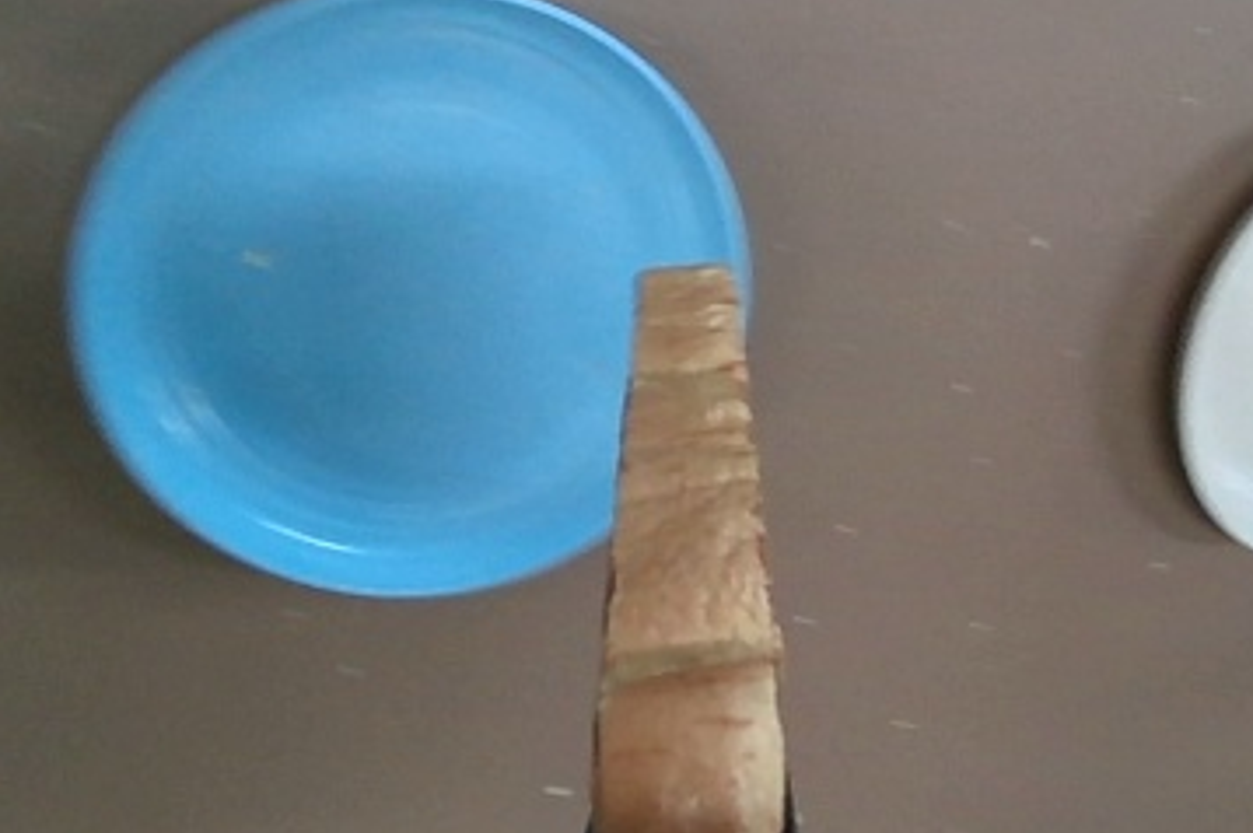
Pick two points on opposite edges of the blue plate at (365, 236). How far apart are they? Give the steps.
Actual span ≈ 19.5 cm
Edge pixels: (234, 551), (552, 3)
Span in the image = sqrt((552 - 234)^2 + (551 - 3)^2) = 634 px
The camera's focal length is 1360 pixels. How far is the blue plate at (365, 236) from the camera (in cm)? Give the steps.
Depth = focal length * actual span / span in the image = 1360 * 19.5 / 634 = 41.8 cm
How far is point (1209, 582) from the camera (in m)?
0.62
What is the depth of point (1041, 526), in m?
0.57
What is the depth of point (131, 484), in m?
0.42
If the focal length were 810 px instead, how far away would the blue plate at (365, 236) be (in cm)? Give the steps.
Depth = focal length * actual span / span in the image = 810 * 19.5 / 634 = 24.9 cm
